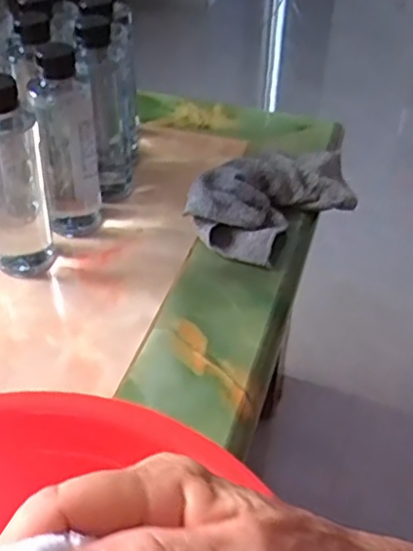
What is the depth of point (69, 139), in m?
0.59
